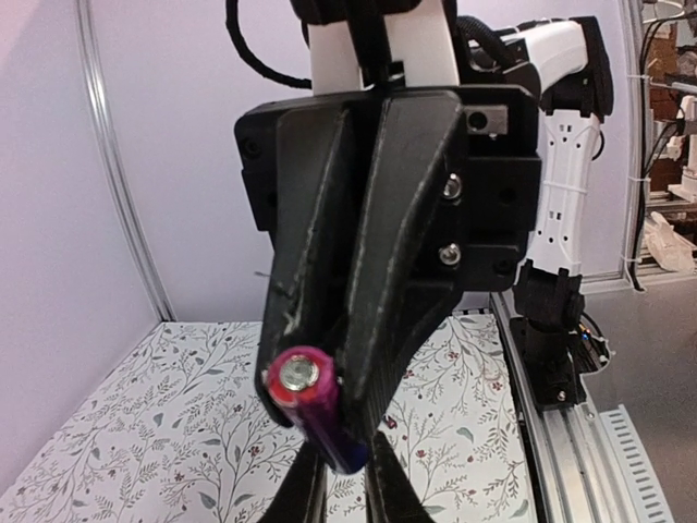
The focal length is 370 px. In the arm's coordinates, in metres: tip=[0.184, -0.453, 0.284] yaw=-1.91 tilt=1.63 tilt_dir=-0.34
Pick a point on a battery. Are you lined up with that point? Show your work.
Battery: at (301, 378)
Where the gripper would land if lowered vertically: (346, 444)
Error right in the image ≈ 0.000 m
Error up in the image ≈ -0.025 m (measured parallel to the ground, though from here the point appears above the landing spot)
Image right, in the arm's axes = (cos(yaw), sin(yaw)) = (cos(-1.91), sin(-1.91)) = (-0.333, -0.943)
Image up, in the arm's axes = (-sin(yaw), cos(yaw)) = (0.943, -0.333)
Move = error right × image right + error up × image up = 0.000 × (-0.333, -0.943) + (-0.025) × (0.943, -0.333) = (-0.024, 0.008) m
New position = tip + move = (0.184, -0.453) + (-0.024, 0.008) = (0.160, -0.445) m
Length of the move = √((-0.024)² + 0.008²) = 0.025 m
Lined up (within 0.02 m)? 0.025 ≥ 0.02, so no
